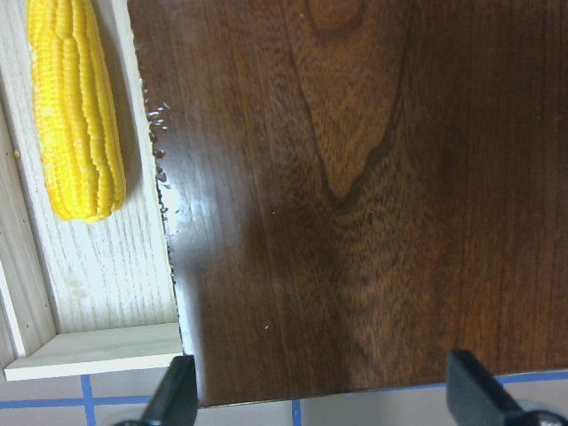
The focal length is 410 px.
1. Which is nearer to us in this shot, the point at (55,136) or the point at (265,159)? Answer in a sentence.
The point at (265,159) is closer.
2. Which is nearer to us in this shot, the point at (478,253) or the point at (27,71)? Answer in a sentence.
The point at (478,253) is closer.
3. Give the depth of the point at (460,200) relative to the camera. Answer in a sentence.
It's 22.9cm away.
